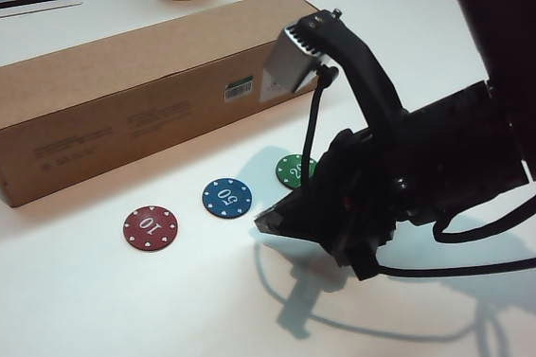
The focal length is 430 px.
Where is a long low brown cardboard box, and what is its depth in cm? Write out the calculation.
Location: (109, 104)
Endpoints: (129, 33), (161, 148)
Span in pixels = sqrt((161 - 129)^2 + (148 - 33)^2) = 119 px
Actual span ≈ 8.9 cm
Depth = focal length * actual span / span in pixels = 430 * 8.9 / 119 = 32.2 cm
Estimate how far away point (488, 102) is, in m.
0.195
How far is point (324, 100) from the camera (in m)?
0.409
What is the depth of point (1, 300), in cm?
27.1
